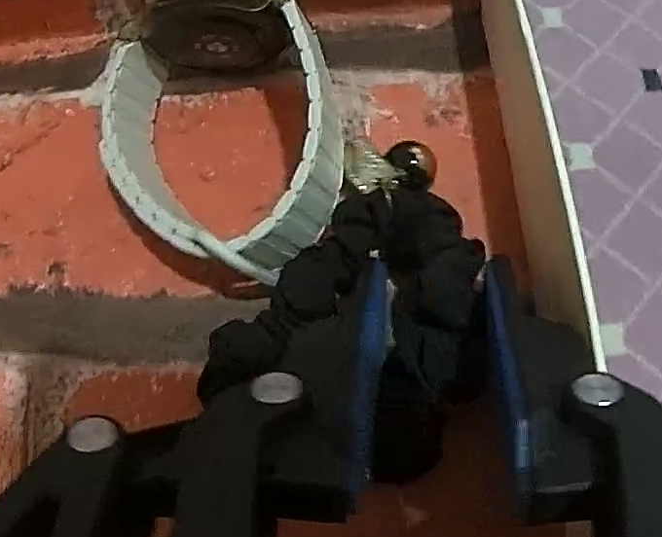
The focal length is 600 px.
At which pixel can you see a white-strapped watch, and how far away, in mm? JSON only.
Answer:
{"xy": [225, 114], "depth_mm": 163}

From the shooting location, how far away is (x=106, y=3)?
0.553ft

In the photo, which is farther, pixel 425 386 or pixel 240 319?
pixel 240 319

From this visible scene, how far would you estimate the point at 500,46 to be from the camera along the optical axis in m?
0.14

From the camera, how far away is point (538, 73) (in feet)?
0.39

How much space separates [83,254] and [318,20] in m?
0.10

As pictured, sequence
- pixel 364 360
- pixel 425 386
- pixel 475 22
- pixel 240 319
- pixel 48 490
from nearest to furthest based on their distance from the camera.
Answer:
pixel 48 490, pixel 364 360, pixel 425 386, pixel 240 319, pixel 475 22

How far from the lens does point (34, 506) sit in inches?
2.44

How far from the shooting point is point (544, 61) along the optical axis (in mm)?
161

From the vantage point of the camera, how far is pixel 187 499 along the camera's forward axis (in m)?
0.06

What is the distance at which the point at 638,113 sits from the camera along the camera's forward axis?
0.15 metres

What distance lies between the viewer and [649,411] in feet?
0.23

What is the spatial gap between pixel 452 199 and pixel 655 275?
0.183 feet

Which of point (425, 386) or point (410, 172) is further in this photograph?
point (410, 172)

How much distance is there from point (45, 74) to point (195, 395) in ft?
0.38

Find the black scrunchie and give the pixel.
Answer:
(386, 275)

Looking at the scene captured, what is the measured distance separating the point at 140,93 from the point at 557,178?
110 mm

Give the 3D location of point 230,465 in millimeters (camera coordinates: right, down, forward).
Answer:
(-12, 24, 68)

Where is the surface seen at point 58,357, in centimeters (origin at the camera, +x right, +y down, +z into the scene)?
(-7.0, 2.6, 14.3)
